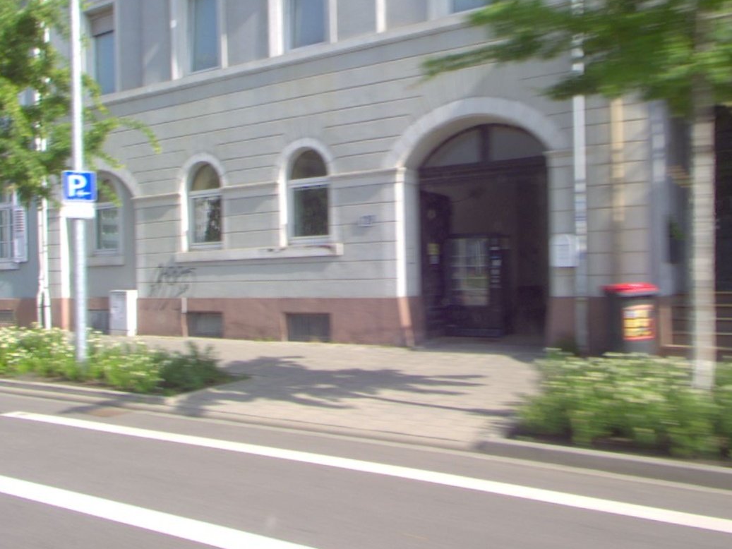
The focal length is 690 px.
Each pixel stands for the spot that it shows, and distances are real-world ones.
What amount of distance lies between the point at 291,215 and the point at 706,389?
883 centimetres

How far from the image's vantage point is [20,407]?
8727 millimetres

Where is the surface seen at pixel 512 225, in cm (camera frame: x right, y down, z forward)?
(362, -116, 1711)

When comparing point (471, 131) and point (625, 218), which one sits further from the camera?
point (471, 131)

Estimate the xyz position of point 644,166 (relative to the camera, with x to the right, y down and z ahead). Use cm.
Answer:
(396, -146, 978)

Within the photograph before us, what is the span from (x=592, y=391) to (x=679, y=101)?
9.08ft

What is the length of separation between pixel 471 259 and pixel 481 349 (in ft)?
7.24

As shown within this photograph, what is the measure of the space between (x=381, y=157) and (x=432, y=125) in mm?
1069

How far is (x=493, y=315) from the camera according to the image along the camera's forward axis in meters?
12.7

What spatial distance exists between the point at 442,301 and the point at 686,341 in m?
4.67

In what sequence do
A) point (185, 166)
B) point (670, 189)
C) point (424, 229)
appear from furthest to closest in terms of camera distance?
1. point (185, 166)
2. point (424, 229)
3. point (670, 189)

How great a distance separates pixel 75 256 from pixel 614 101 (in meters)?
14.1

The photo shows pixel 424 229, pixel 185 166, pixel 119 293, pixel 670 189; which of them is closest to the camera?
pixel 670 189

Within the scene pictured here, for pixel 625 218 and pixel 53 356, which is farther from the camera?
pixel 53 356

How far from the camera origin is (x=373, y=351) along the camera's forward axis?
11763mm

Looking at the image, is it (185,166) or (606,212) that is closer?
(606,212)

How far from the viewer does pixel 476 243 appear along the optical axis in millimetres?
12897

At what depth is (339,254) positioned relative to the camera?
12.5 meters

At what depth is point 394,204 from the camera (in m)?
11.9

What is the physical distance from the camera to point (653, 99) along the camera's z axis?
6.18 meters

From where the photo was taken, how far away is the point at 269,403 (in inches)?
324

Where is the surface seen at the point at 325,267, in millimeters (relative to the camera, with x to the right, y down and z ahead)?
(-727, -114, 12675)

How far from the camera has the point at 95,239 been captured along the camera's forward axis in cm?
1656
